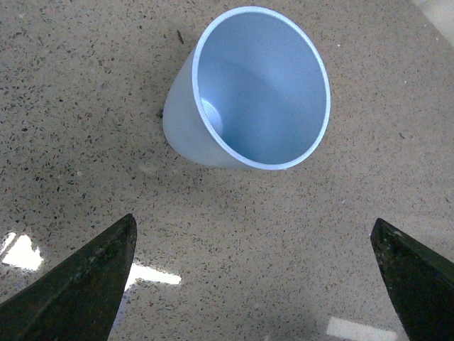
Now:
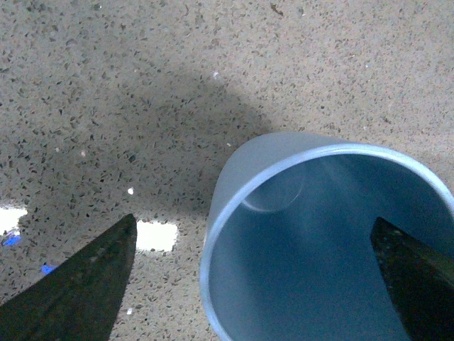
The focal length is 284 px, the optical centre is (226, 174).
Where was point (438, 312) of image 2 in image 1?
on the gripper
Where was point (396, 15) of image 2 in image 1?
out of view
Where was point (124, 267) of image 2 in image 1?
on the gripper
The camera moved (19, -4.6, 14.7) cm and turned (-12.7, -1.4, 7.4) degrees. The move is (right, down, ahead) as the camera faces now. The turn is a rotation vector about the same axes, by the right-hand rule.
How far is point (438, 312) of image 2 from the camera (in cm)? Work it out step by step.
Match in image 1: it moves with the camera, so can't triangulate
Depth by eye: about 7.2 cm
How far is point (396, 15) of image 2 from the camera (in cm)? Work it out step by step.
Match in image 1: out of view, so can't triangulate
Depth by eye: about 22.4 cm
